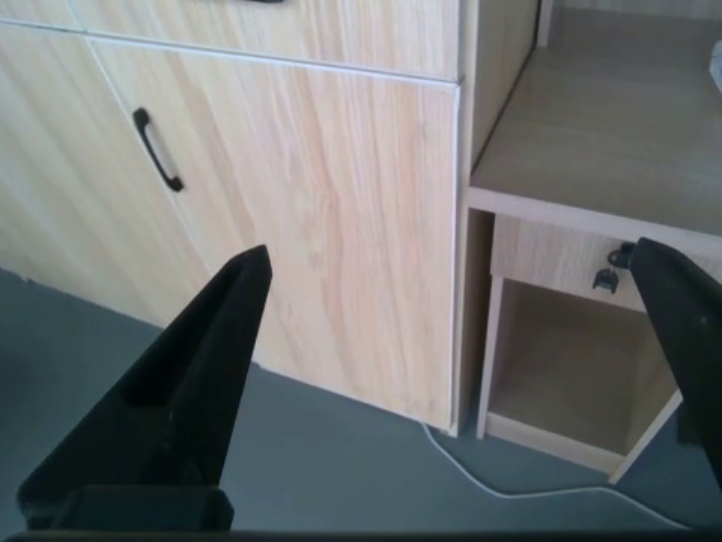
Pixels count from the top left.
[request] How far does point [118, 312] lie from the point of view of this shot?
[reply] Somewhere near 1139 mm.
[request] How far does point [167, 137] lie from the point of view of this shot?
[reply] Somewhere near 614 mm.
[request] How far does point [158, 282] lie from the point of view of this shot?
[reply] Somewhere near 932 mm.
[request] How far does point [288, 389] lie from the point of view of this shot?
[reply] Somewhere near 1078 mm.
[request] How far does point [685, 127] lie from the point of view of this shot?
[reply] Somewhere near 515 mm.
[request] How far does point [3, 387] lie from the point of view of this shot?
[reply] Somewhere near 1147 mm.
